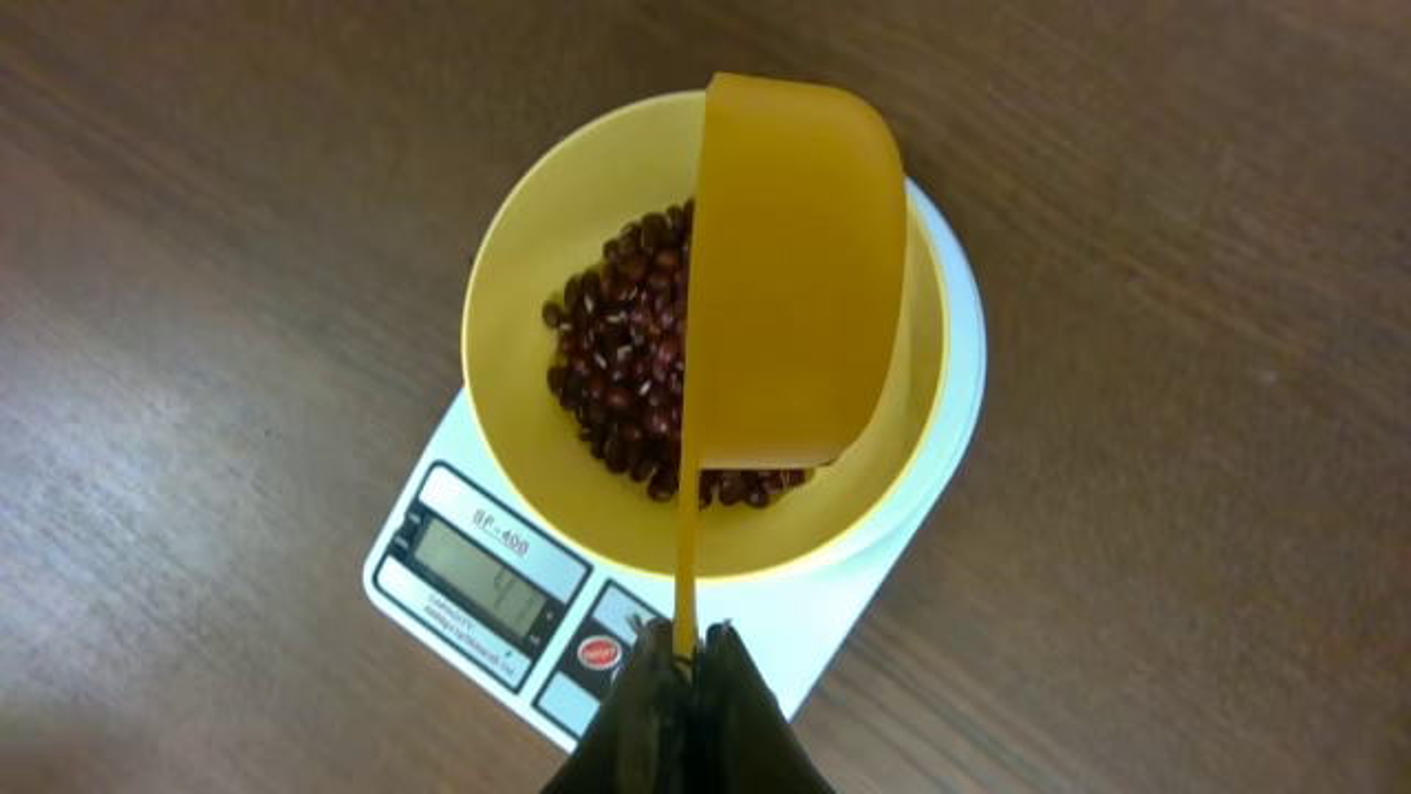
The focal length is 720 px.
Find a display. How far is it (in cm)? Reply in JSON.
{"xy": [488, 583], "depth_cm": 24.7}
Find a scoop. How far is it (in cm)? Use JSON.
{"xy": [801, 190], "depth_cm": 9.5}
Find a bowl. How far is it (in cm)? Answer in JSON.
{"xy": [614, 173], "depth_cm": 19.5}
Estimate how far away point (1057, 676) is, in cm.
23.4
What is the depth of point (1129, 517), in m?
0.234
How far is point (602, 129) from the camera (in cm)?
17.9
